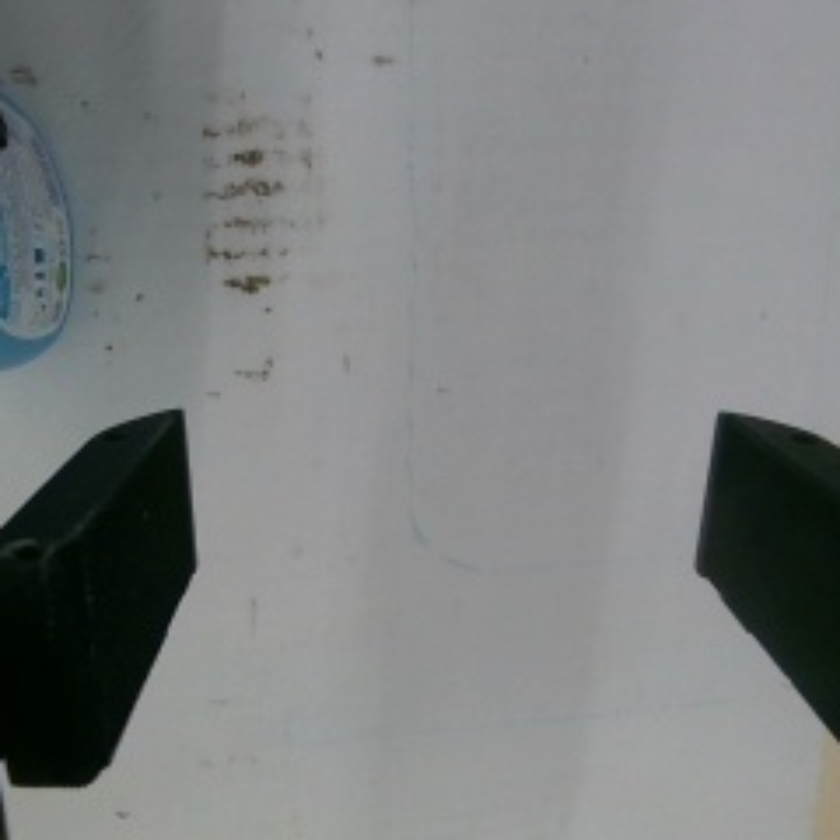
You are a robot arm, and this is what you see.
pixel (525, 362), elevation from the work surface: 0.00 m.
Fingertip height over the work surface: 0.18 m.
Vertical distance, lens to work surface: 0.29 m.
